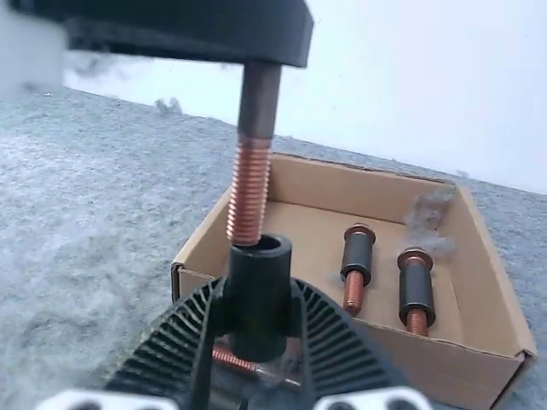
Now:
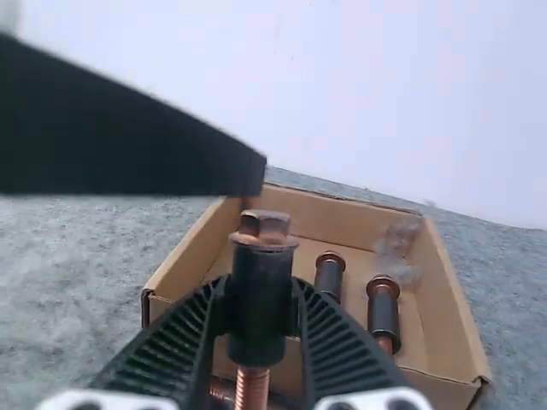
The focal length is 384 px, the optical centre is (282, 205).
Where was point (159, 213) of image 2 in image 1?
[184, 189]
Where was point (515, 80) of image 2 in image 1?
out of view
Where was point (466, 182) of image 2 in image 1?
[501, 150]
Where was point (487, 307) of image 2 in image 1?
[525, 280]
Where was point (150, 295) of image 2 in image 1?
[180, 269]
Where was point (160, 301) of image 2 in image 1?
[189, 275]
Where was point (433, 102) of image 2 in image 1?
[467, 65]
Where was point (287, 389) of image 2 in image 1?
hidden
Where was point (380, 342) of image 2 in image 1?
[414, 314]
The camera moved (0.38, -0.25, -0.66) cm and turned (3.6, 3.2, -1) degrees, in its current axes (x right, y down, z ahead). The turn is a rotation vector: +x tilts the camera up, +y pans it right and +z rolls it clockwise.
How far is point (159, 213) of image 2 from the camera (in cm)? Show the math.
Same point in image 1: (184, 189)
Lens distortion: small
Corrected for the turn = (184, 189) rotated by (-3.6, -3.2, 1) degrees = (161, 211)
Disparity in x = 161 - 159 = 2 px, too small to triangulate
Depth by eye ~ 33.4 cm
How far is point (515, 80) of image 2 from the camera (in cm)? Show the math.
Same point in image 1: out of view, so can't triangulate
Depth by eye ~ 36.0 cm
